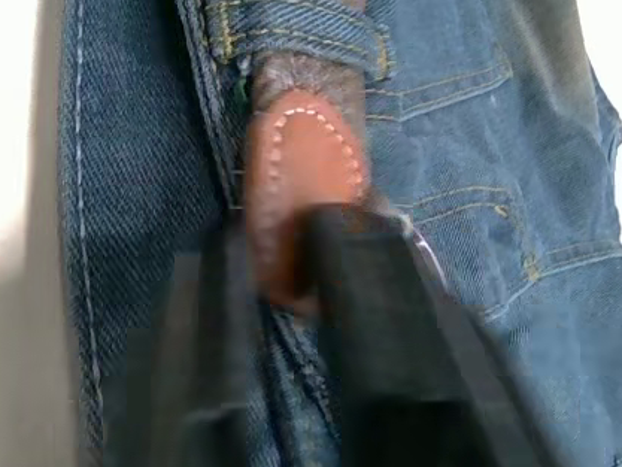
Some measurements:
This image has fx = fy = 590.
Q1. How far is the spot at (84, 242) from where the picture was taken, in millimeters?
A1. about 91 mm

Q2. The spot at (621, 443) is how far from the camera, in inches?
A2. about 9.7 in

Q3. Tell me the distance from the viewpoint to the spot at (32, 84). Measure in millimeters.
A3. about 94 mm

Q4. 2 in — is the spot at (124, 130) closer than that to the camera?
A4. no

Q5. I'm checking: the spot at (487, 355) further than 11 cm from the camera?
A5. no

